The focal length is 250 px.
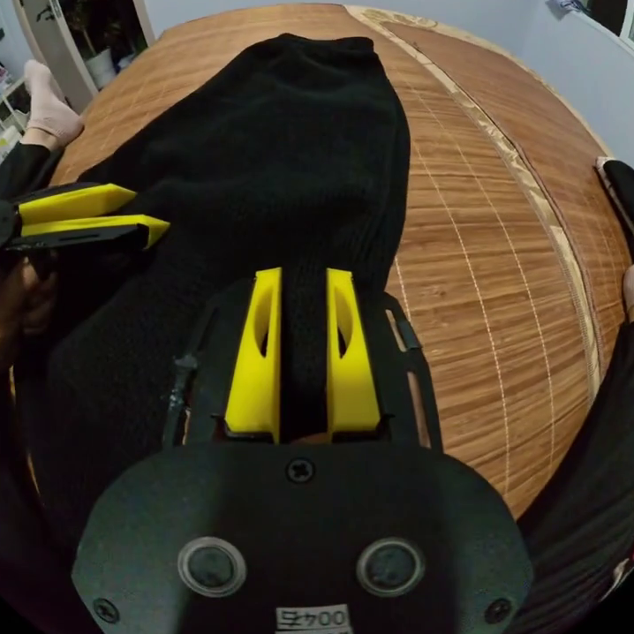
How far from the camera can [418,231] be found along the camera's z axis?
8.24 inches

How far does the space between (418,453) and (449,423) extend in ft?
0.489

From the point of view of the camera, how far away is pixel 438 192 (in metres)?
0.223

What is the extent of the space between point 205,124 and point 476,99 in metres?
0.483

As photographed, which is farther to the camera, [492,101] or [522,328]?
[492,101]

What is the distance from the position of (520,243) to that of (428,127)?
0.196 metres

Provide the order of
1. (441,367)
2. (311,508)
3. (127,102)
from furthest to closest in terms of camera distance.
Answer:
(127,102), (441,367), (311,508)

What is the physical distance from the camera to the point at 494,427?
0.167 m

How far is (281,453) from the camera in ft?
0.176

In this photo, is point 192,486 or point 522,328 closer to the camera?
point 192,486

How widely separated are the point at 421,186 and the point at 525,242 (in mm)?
136

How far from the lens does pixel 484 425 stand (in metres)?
0.168

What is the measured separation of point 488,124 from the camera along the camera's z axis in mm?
268

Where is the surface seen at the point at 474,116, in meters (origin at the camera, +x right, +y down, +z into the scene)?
(0.266, -0.316, 0.270)

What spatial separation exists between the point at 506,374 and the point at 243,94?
1.450 ft

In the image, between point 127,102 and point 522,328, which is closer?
point 522,328

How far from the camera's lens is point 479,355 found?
0.182 meters

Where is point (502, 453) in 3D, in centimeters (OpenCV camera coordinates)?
(15.8, 12.2, 16.1)

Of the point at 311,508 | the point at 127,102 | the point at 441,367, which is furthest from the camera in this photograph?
the point at 127,102

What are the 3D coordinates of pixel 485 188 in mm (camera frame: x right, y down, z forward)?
(201, -144, 227)

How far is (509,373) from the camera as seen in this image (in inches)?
6.97

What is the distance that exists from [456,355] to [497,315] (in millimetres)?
59

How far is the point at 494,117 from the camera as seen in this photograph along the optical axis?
275mm
